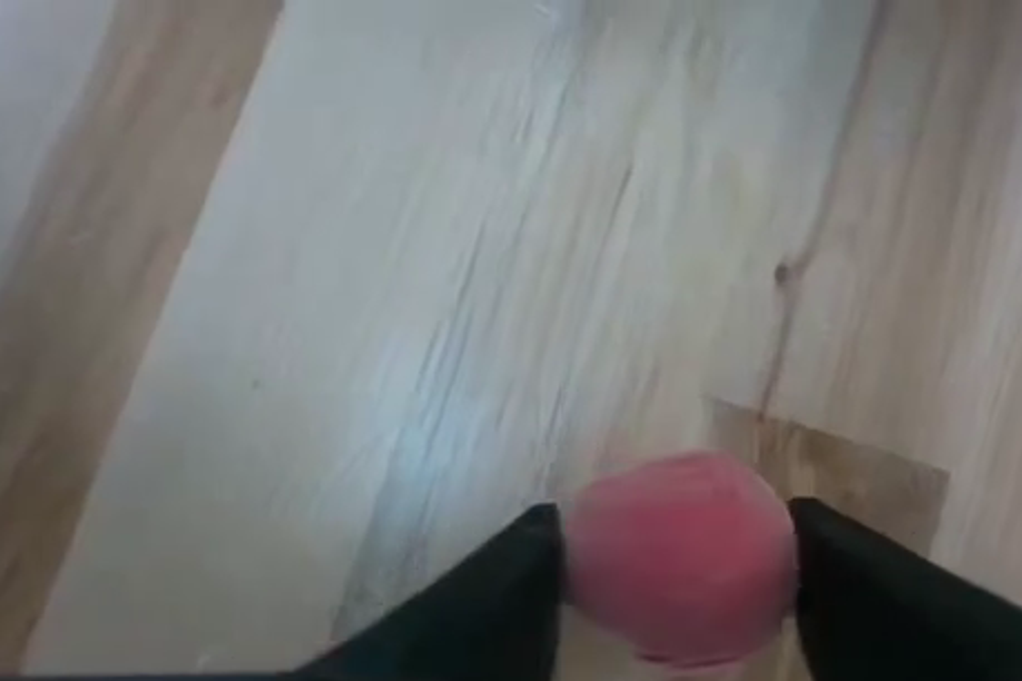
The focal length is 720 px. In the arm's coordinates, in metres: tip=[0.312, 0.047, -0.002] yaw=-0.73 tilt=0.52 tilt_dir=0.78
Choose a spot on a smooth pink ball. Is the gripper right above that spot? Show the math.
Smooth pink ball: at (677, 530)
Where the gripper would land: (671, 533)
Offset right in the picture ≈ -0.001 m
Offset up in the picture ≈ 0.000 m
Picture right, in the arm's axes = (cos(yaw), sin(yaw)) = (cos(-0.73), sin(-0.73)) = (0.745, -0.667)
Picture up, in the arm's axes = (-sin(yaw), cos(yaw)) = (0.667, 0.745)
Move = offset right × picture right + offset up × picture up = -0.001 × (0.745, -0.667) + 0.000 × (0.667, 0.745) = (-0.001, 0.001) m
Goal = tip + move = (0.312, 0.047) + (-0.001, 0.001) = (0.311, 0.048) m
Distance to move = √((-0.001)² + 0.001²) = 0.001 m
Lined up (within 0.02 m)? 0.001 < 0.02, so yes
